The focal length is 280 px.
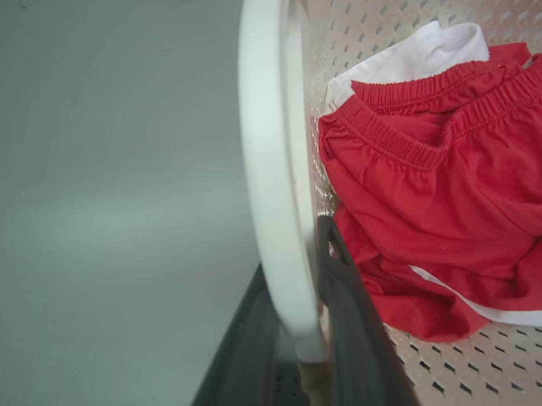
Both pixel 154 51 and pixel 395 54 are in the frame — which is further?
pixel 154 51

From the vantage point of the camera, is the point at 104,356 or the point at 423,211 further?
the point at 104,356

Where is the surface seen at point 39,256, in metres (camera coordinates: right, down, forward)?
(-0.310, 0.073, 0.390)

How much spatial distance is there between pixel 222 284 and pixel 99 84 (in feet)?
1.007

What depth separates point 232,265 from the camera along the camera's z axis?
14.58 inches

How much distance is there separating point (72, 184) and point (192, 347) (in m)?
0.270

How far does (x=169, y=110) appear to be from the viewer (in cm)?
38.0

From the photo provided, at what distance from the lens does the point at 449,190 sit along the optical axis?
16.2 centimetres

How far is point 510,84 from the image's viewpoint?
147 mm

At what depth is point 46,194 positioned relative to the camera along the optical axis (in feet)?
1.268

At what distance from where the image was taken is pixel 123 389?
0.383 m

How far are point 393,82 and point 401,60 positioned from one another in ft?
0.067

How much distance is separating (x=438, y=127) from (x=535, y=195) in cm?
7.6

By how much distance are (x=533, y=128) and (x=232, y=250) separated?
0.326 metres

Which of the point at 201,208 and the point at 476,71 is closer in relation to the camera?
the point at 476,71

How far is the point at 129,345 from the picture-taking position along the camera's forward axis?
38.5 cm

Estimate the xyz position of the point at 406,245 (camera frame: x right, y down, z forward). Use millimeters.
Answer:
(92, 29, 175)

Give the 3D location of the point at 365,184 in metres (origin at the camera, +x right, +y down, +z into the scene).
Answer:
(0.063, -0.013, 0.176)

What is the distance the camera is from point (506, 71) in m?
0.152

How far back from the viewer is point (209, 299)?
1.230 ft

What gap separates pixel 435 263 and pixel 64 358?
486 mm
